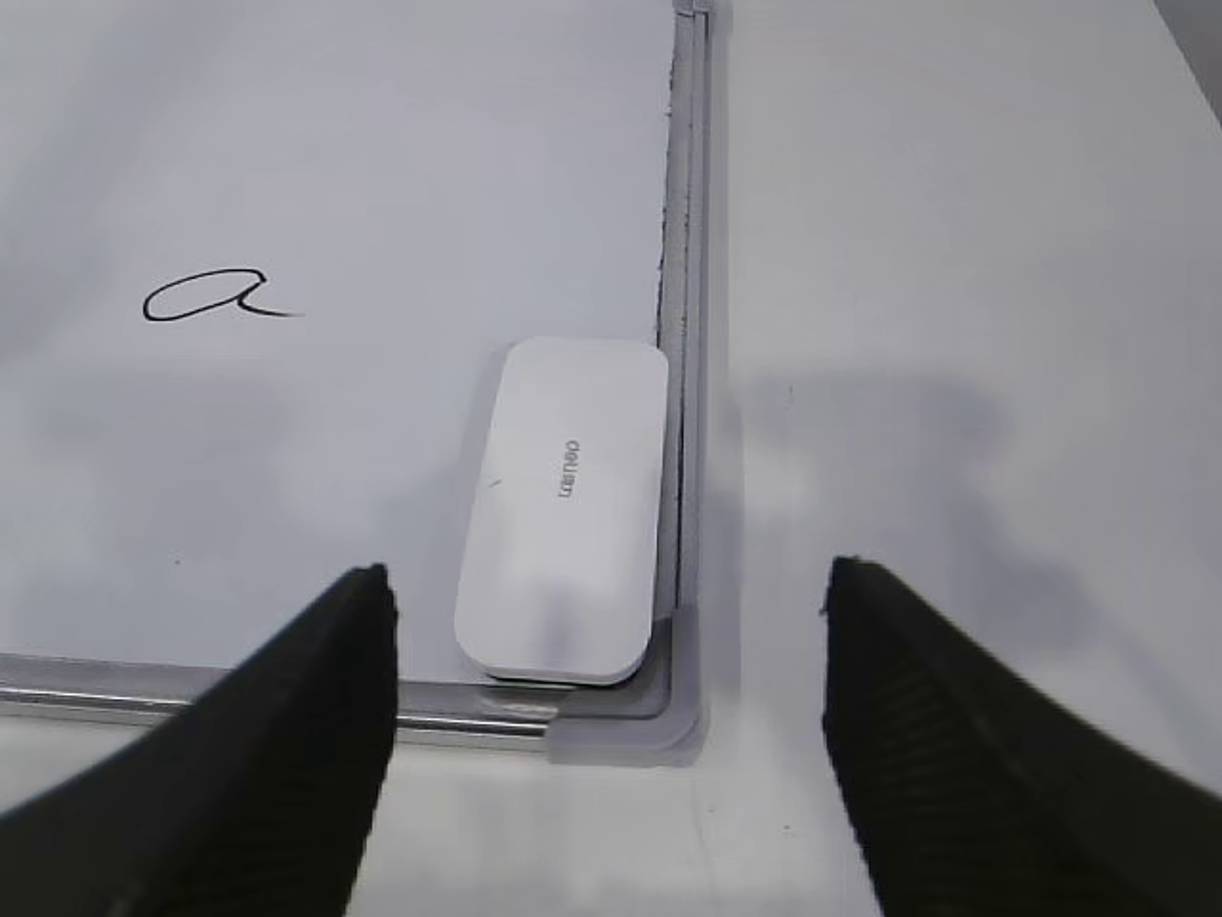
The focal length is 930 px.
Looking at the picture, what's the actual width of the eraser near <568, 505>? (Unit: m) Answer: about 0.061 m
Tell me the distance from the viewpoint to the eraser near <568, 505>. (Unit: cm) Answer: about 31.0 cm
